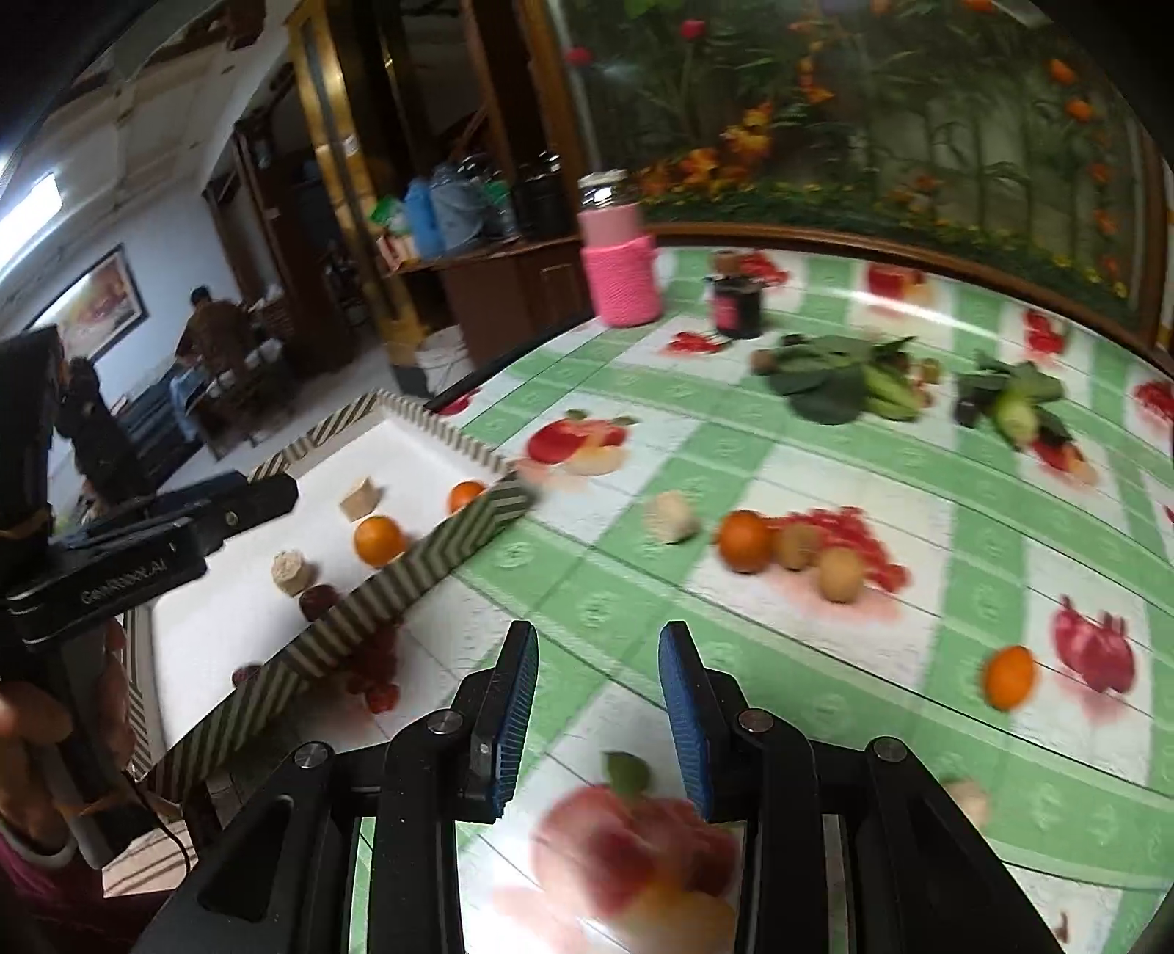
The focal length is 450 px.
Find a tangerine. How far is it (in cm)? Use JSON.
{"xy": [743, 534], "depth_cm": 21.2}
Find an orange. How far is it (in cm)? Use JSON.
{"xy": [381, 541], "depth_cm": 25.8}
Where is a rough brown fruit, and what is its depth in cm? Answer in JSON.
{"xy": [841, 568], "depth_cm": 19.1}
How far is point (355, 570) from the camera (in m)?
0.28
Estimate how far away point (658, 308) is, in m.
0.49
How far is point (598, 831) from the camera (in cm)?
14.9
